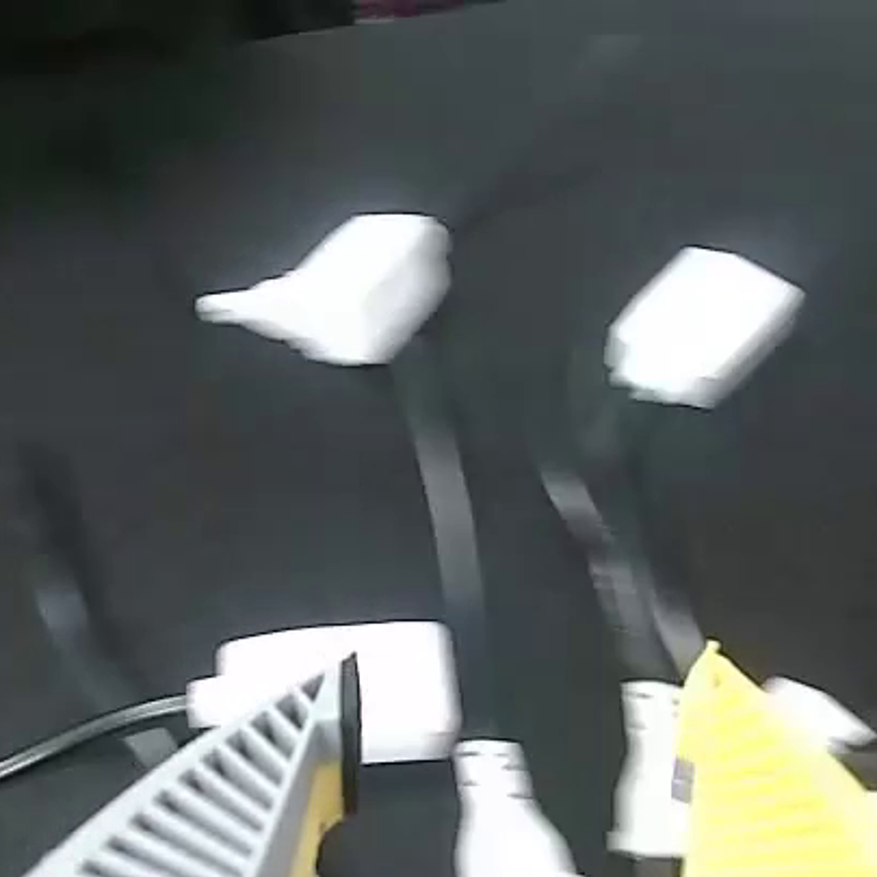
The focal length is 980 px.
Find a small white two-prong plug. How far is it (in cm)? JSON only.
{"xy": [512, 860], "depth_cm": 21.3}
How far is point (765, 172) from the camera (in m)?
0.34
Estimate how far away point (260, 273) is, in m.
0.32
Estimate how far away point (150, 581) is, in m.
0.26
